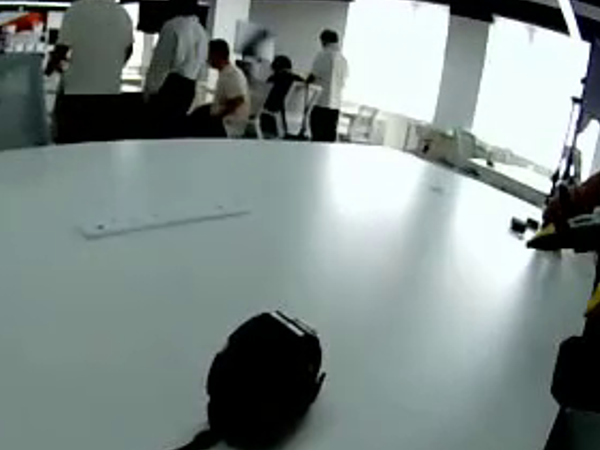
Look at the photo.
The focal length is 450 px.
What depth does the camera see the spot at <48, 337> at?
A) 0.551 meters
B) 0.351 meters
B
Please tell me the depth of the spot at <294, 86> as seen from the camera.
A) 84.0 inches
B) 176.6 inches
B
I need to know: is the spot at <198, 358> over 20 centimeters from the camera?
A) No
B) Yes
B
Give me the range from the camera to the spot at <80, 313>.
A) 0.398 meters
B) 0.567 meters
A
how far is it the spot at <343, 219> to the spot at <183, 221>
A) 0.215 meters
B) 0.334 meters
B
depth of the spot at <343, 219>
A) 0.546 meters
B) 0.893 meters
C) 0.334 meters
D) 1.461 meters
B
